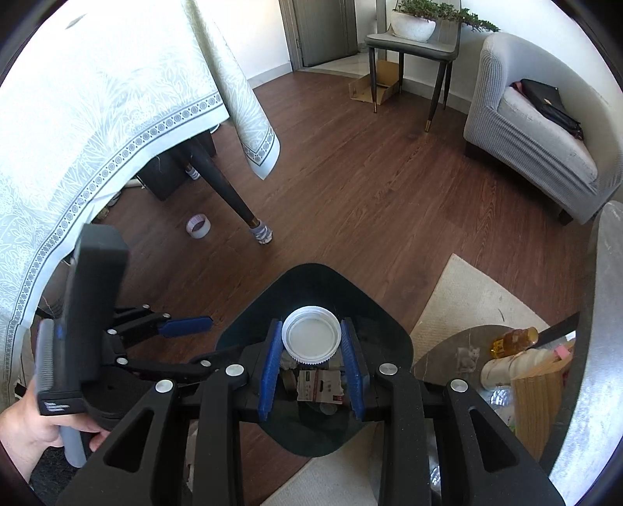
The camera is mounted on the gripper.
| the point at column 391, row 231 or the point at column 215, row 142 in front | the point at column 391, row 231 |
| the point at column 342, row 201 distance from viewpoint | 29.9 in |
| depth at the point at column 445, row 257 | 24.4 in |
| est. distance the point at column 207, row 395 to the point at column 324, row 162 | 36.0 in |
